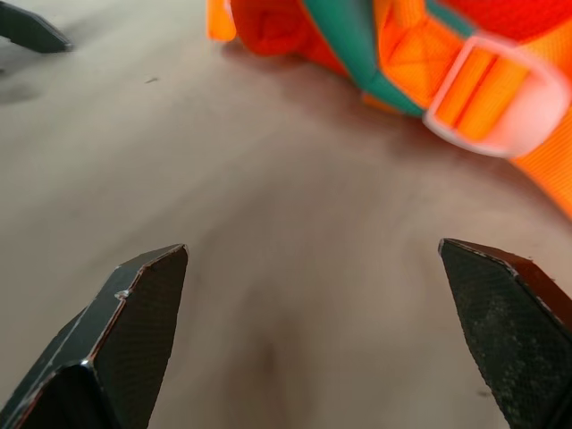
<question>Are the camera and the spot at (56, 46) separated by more than 0.2 meters? True or false?</question>
<answer>true</answer>
<question>Could you check which is nearer to the camera, the spot at (518, 240) or the spot at (363, 176)?</question>
<answer>the spot at (518, 240)</answer>
<question>If I'm looking through this camera, how far away is the spot at (490, 201)?</question>
<answer>0.13 meters</answer>
<question>What's the distance to the spot at (525, 360) from the camera position?</question>
<answer>0.07 meters</answer>
<question>Estimate the camera's range to the spot at (546, 242).</question>
<answer>0.12 meters</answer>
<question>What depth does the camera see the spot at (499, 225) at?</question>
<answer>0.12 meters</answer>
